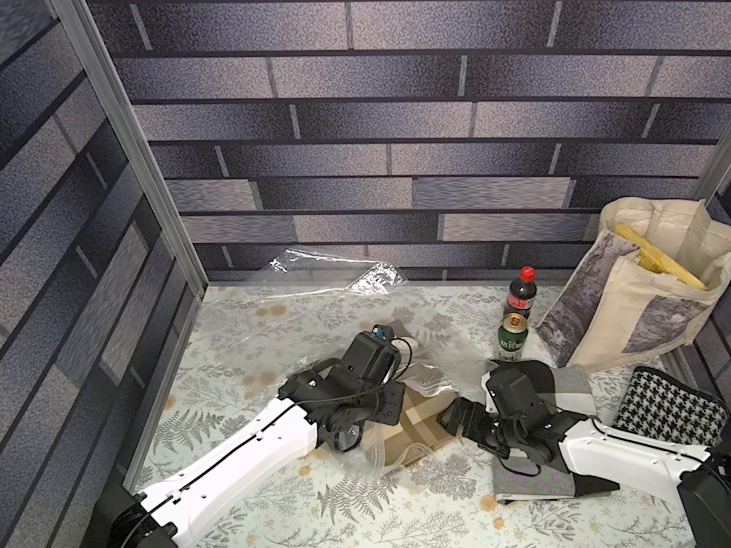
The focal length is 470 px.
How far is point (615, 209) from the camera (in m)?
1.030
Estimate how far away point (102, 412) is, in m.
0.875
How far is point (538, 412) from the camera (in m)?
0.715
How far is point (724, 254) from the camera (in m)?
0.888
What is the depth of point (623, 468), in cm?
55.8
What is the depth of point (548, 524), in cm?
85.3
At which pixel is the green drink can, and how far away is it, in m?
(513, 333), 0.992 m
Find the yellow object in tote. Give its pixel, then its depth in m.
(647, 256), 0.933 m
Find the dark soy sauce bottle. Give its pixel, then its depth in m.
(521, 297), 1.070 m
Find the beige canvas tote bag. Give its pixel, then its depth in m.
(658, 267), 0.920 m
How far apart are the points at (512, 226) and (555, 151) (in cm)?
20.7
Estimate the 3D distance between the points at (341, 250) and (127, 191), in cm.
47.3
